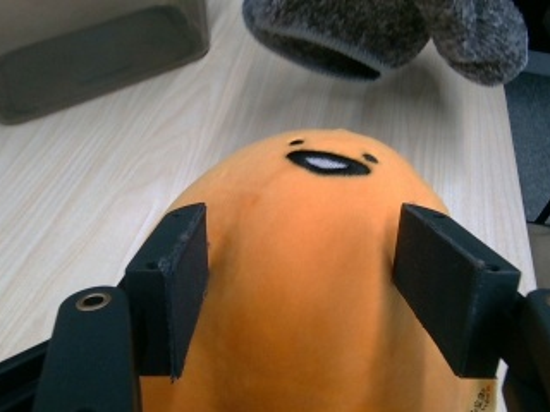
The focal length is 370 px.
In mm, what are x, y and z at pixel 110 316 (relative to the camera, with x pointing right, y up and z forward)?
(-27, -18, 60)

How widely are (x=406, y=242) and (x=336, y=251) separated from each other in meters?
0.02

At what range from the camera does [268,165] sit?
0.10m

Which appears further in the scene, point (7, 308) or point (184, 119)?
point (184, 119)

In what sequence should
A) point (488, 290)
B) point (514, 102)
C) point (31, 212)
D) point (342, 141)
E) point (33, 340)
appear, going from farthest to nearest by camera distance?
1. point (514, 102)
2. point (31, 212)
3. point (33, 340)
4. point (342, 141)
5. point (488, 290)

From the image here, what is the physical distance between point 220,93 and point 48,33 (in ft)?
0.42

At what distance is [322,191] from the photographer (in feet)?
0.31

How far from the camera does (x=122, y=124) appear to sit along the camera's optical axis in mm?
288

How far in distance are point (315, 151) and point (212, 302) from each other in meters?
0.05

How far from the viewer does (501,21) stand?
0.20 m

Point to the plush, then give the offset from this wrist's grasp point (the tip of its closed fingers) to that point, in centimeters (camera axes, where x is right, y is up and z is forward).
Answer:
(325, 184), offset (0.4, 1.2, -1.7)

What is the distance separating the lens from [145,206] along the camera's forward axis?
24.0 centimetres

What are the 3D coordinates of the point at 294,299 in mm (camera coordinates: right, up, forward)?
(4, -20, 78)

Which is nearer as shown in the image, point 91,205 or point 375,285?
point 375,285

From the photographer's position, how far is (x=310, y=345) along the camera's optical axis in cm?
7.8

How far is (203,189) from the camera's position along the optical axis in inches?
4.71

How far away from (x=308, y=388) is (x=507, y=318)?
0.04 m

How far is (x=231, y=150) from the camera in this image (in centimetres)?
26.6
